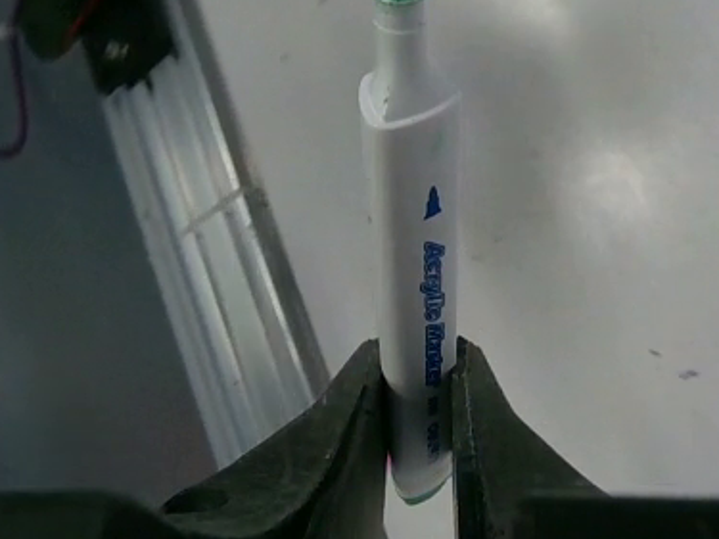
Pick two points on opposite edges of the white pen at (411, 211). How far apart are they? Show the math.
Actual size ≈ 1.1 cm
Edge pixels: (372, 211), (457, 211)
Size in pixels = 457 - 372 = 85 px
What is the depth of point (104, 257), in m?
0.51
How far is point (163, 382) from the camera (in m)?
0.48
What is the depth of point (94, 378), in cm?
51.9
